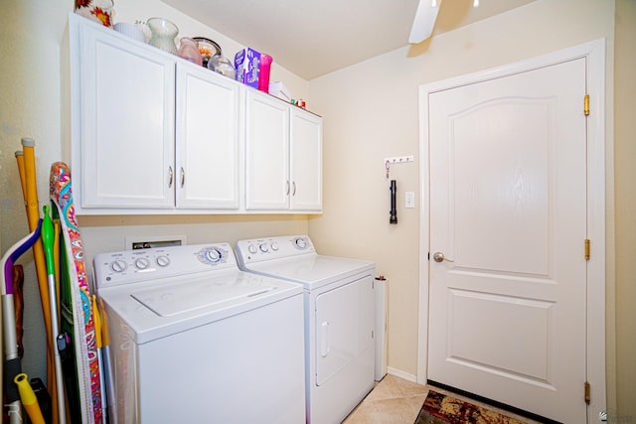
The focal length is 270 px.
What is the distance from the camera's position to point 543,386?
1.65 m

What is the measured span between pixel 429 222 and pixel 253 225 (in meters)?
1.38

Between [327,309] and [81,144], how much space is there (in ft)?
4.61

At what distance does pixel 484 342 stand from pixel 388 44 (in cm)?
228

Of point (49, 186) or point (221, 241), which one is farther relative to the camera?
point (221, 241)

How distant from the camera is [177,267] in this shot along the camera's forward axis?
1514 millimetres

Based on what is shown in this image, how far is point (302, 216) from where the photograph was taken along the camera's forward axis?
270 centimetres

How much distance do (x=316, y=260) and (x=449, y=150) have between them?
129 centimetres

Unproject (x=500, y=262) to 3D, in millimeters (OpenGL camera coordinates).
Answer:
(1197, -333, -1778)

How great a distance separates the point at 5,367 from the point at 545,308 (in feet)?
8.46

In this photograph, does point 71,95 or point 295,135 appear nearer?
point 71,95

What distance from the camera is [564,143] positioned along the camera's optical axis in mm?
1585

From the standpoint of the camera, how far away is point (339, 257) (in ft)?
7.98

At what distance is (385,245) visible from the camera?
7.35 ft

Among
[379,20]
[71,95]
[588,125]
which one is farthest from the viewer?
[379,20]

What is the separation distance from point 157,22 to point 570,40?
2.30 meters

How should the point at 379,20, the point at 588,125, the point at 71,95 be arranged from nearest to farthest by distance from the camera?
the point at 71,95
the point at 588,125
the point at 379,20

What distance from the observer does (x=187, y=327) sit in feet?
3.20

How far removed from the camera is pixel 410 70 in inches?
82.9

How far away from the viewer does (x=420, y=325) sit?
2.05 metres

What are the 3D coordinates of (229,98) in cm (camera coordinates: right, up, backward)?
(-53, 68, -163)

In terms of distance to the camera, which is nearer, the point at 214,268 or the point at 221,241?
the point at 214,268

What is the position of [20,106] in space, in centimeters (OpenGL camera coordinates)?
(-135, 48, -123)
